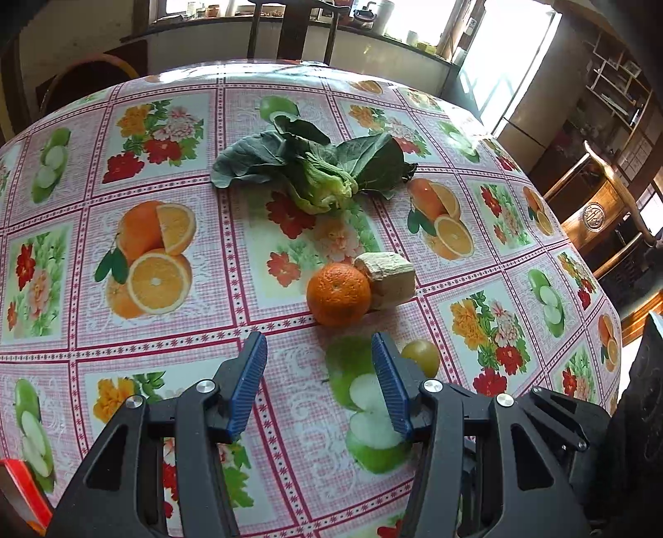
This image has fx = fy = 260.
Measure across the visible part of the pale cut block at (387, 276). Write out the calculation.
Actual span ≈ 3.4 cm
Endpoints: (378, 252), (398, 304)
Span in pixels = sqrt((398 - 378)^2 + (304 - 252)^2) = 56 px
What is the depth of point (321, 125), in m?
0.23
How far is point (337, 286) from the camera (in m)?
0.13
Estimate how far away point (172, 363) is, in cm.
11.8
